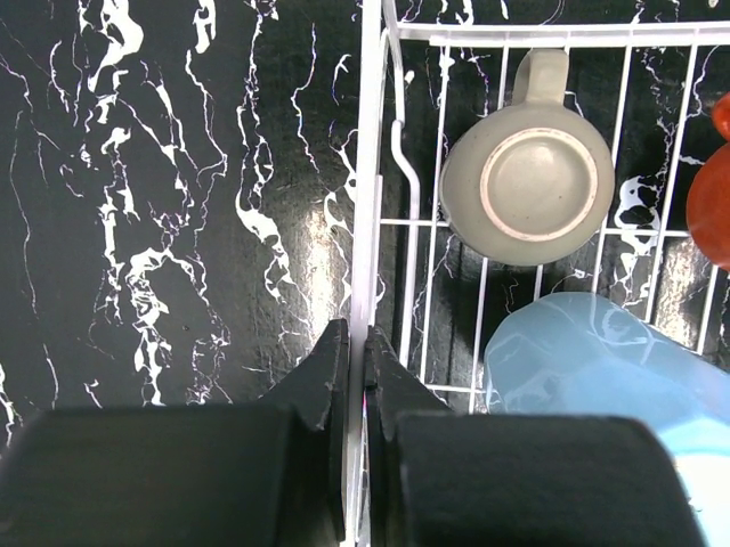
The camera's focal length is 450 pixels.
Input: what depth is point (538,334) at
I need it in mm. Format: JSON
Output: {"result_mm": 178}
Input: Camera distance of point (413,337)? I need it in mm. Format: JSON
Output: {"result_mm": 271}
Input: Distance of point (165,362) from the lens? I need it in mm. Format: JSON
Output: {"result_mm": 295}
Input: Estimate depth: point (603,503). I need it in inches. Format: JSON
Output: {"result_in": 1.2}
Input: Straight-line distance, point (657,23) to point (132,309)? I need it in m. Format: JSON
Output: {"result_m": 0.345}
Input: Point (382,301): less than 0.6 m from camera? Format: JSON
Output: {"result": true}
